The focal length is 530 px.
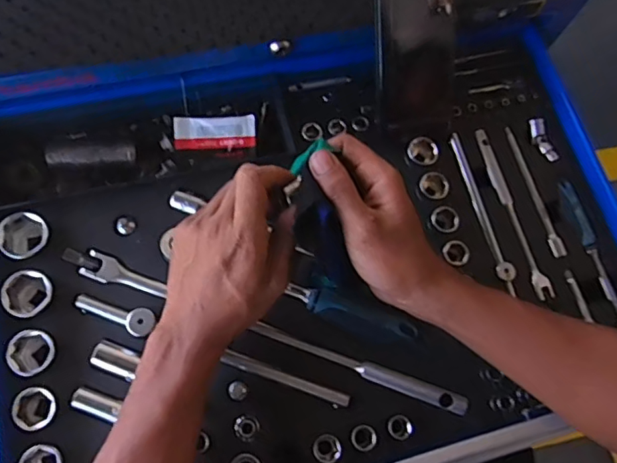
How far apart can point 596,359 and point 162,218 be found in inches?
14.83

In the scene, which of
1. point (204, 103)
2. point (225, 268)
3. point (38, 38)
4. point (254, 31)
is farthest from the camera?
point (204, 103)

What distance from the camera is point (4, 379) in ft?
1.37

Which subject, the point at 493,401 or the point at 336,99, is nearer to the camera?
the point at 493,401

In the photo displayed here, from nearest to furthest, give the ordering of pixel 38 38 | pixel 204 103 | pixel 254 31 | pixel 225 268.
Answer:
pixel 225 268 < pixel 38 38 < pixel 254 31 < pixel 204 103

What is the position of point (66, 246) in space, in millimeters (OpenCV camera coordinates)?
(-215, 13, 469)

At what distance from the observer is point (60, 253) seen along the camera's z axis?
46.7 centimetres

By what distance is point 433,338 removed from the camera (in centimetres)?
47.9

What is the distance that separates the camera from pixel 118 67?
1.514ft

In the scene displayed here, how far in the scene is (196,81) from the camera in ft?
1.71

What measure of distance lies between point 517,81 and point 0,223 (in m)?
0.54

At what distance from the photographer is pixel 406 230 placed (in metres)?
0.39

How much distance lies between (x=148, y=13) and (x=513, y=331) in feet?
1.33

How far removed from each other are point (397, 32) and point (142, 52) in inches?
9.11

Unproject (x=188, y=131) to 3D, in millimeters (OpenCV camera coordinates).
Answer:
(-120, -99, 525)

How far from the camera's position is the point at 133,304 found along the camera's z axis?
459 millimetres

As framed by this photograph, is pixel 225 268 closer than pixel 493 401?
Yes

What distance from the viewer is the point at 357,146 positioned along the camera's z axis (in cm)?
41.5

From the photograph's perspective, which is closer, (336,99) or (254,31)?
(254,31)

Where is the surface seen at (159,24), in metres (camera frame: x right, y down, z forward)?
(-0.132, -0.183, 0.466)

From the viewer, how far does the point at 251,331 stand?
1.526ft

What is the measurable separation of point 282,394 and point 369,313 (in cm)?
10.3

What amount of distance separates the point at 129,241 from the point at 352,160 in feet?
0.72
